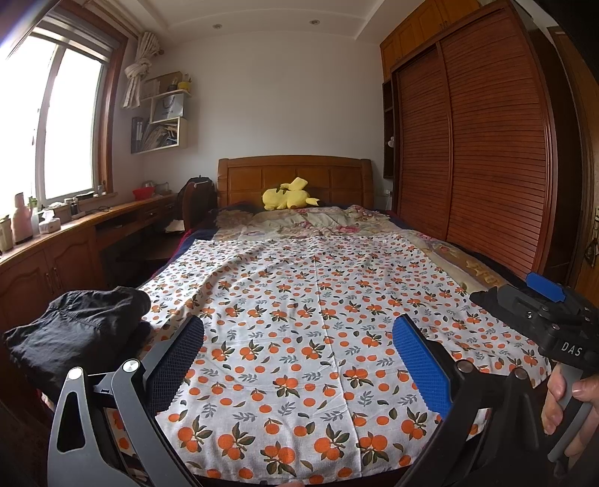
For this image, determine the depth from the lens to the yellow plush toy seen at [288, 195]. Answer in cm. ~190.7 cm
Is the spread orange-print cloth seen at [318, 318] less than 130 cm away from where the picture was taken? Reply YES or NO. YES
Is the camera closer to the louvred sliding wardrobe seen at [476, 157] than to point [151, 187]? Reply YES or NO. YES
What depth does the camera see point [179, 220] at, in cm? ~184.1 cm
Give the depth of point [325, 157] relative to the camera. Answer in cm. ~205.7 cm
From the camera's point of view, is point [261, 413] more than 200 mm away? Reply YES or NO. YES
